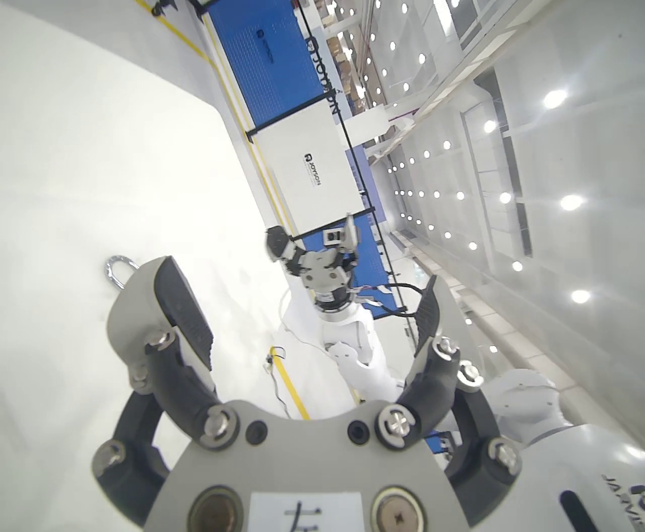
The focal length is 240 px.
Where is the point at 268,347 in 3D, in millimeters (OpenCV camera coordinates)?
(-103, 187, 550)

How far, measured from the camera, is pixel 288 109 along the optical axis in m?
2.636

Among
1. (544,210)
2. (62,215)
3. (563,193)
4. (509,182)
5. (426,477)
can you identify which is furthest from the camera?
(509,182)

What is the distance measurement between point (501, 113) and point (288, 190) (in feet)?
13.751

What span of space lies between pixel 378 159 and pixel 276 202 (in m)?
5.221

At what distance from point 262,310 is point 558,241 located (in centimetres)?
530.6

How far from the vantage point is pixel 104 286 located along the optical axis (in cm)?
23.7

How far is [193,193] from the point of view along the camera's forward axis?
42.9 cm

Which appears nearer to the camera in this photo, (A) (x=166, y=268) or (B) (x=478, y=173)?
(A) (x=166, y=268)

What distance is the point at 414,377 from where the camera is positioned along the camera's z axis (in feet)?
0.255

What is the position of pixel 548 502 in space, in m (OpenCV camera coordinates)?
(0.304, 0.305, 0.263)

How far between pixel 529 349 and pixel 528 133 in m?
4.092

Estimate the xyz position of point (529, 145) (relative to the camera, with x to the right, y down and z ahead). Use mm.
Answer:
(3572, -1984, 3728)

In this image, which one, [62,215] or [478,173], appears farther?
[478,173]

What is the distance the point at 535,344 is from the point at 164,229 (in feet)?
21.945

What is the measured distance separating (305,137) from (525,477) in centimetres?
301.6

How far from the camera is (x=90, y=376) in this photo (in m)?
0.204

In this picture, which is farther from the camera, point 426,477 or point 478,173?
point 478,173

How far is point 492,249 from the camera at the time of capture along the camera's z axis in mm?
5281

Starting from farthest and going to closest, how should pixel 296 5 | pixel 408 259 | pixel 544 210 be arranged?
1. pixel 408 259
2. pixel 544 210
3. pixel 296 5

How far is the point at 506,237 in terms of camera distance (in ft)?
15.844

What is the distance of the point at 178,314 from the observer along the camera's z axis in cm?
9.0

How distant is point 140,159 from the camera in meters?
0.329
